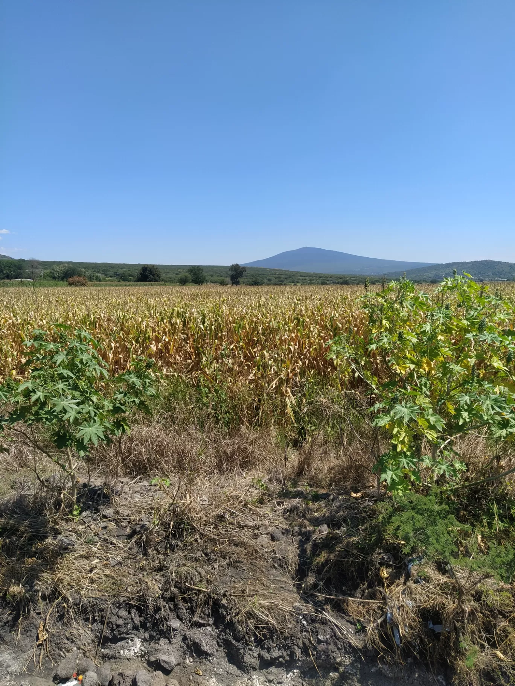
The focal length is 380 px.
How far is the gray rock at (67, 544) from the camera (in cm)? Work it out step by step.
Endpoints: (55, 542), (76, 542)
True size ≈ 14.9 cm
Apparent size = 76 − 55 = 21 px
Distance = focal length × true size / apparent size = 380 × 14.9 / 21 = 269.6 cm
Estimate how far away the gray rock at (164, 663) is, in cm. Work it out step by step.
Endpoints: (148, 663), (177, 663)
True size ≈ 16.2 cm
Apparent size = 177 − 148 = 29 px
Distance = focal length × true size / apparent size = 380 × 16.2 / 29 = 212.3 cm
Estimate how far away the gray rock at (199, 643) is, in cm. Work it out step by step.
Endpoints: (185, 636), (216, 636)
True size ≈ 17.5 cm
Apparent size = 216 − 185 = 31 px
Distance = focal length × true size / apparent size = 380 × 17.5 / 31 = 214.5 cm
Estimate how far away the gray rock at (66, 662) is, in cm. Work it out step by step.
Endpoints: (56, 679), (80, 654)
True size ≈ 19.2 cm
Apparent size = √((80 − 56)² + (679 − 654)²) = 35 px
Distance = focal length × true size / apparent size = 380 × 19.2 / 35 = 208.5 cm
